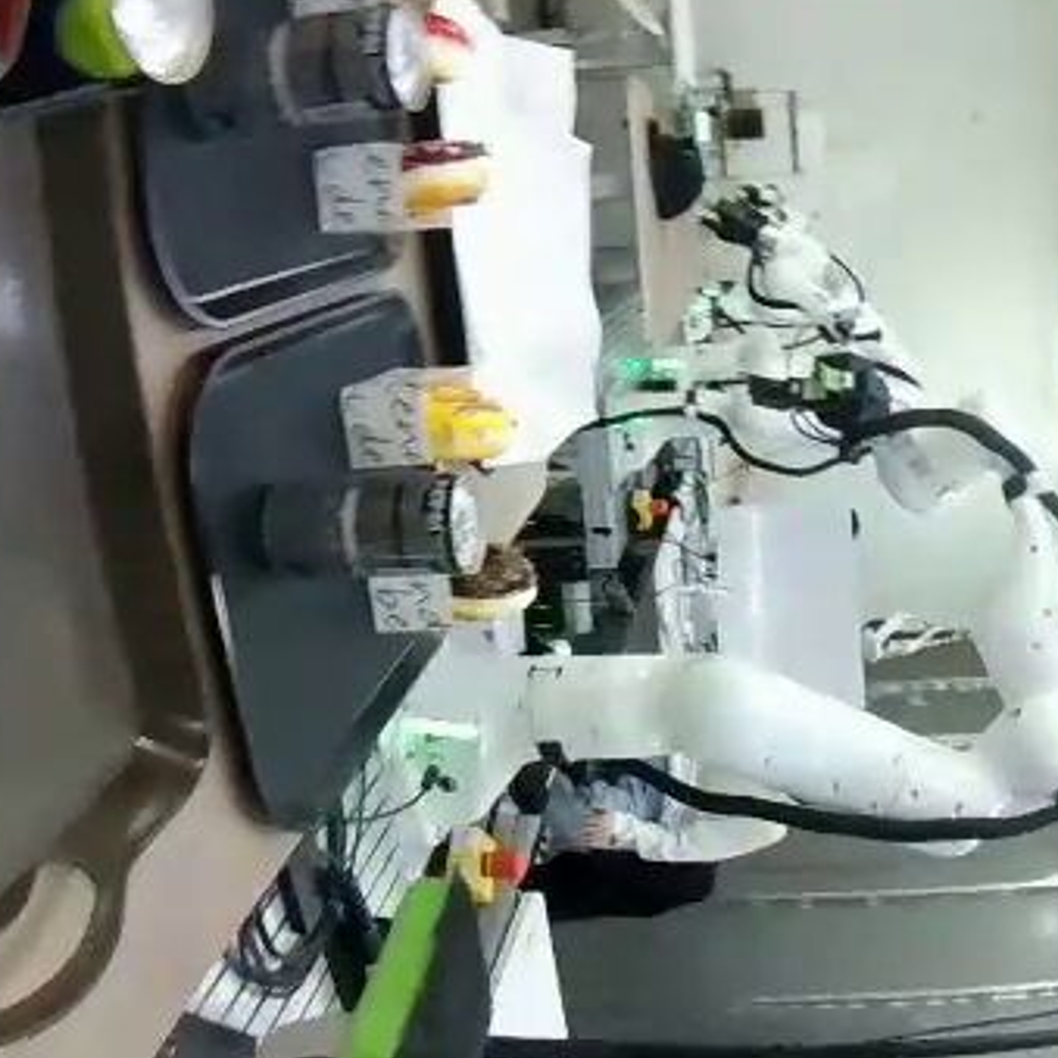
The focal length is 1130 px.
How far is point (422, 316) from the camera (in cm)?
82.8
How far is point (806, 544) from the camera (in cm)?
319.6
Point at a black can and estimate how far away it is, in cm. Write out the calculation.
Position in the image: (372, 522)
Endpoints: (259, 526), (478, 519)
Size in the image = sqrt((478 - 259)^2 + (526 - 519)^2) = 219 px
Real size ≈ 11.3 cm
Distance from the camera = focal length * real size / size in the image = 1130 * 11.3 / 219 = 58.3 cm
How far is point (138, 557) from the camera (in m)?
0.426
